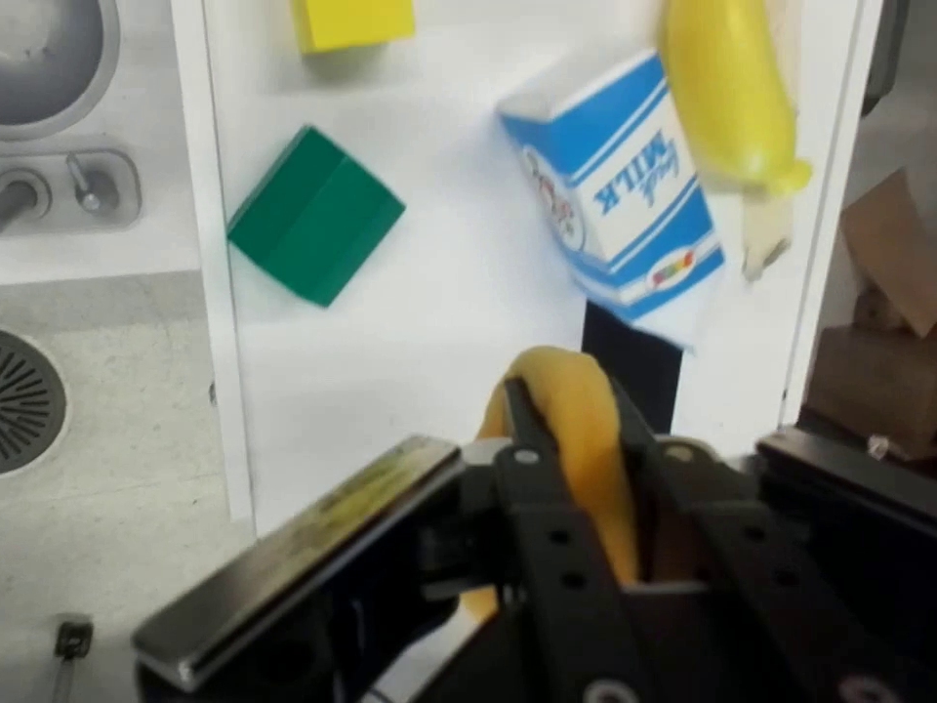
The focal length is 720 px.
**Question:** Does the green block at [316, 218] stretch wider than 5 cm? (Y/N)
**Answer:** N

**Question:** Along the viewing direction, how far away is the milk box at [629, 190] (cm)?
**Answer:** 22.1 cm

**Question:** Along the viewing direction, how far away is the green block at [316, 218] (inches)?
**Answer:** 7.8 in

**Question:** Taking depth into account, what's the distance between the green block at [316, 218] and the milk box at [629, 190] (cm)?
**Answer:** 9.6 cm

